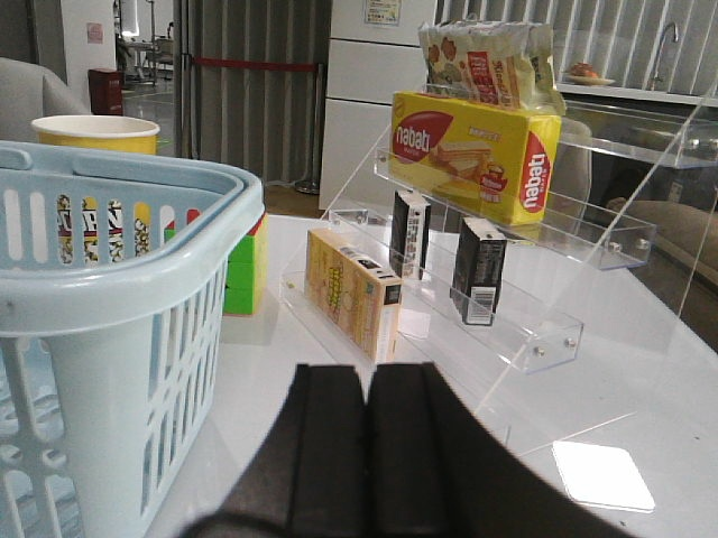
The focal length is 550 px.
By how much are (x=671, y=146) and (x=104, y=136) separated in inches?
18.77

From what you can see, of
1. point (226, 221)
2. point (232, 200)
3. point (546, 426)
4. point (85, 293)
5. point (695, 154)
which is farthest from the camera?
point (546, 426)

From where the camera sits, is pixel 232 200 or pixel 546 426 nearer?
pixel 232 200

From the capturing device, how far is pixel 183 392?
0.326m

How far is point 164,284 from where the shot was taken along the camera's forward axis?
0.727 ft

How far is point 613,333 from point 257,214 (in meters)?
0.440

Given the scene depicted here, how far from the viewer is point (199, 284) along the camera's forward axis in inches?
9.62

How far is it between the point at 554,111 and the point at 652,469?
297 mm

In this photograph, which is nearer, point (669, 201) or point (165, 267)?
point (165, 267)

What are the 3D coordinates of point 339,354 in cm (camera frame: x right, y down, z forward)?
(-1.5, 9.3, 52.2)

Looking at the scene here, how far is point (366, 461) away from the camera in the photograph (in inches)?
3.36

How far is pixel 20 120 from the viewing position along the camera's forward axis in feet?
5.021

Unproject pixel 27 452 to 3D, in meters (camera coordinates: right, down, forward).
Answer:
(-0.145, 0.087, 0.246)

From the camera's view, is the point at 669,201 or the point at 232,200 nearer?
the point at 232,200

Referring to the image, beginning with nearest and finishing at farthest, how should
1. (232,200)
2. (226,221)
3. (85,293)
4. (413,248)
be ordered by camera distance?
1. (85,293)
2. (226,221)
3. (232,200)
4. (413,248)

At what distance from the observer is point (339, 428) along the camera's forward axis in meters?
0.091

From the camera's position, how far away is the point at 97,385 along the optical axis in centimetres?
23.4

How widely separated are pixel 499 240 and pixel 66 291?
0.302m

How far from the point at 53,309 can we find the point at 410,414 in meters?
0.153

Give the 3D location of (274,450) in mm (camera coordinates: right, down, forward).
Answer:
(-12, 30, 85)

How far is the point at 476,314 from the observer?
1.416ft

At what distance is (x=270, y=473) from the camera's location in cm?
7.9
